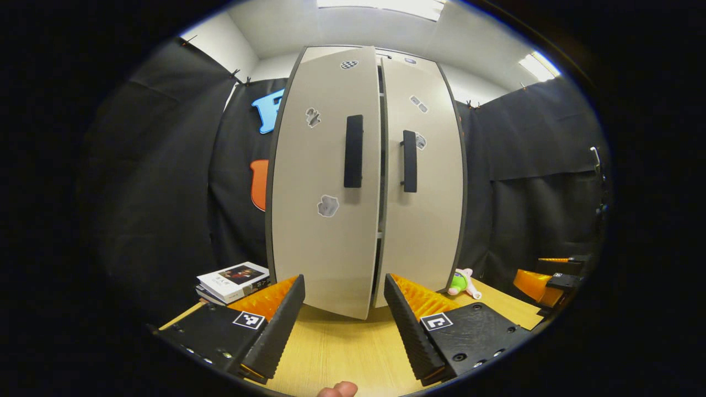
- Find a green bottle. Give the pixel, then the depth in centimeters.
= no green bottle in view
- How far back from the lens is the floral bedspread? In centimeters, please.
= not visible
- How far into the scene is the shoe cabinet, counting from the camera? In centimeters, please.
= 29.8
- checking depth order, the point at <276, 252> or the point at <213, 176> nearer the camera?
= point at <276, 252>
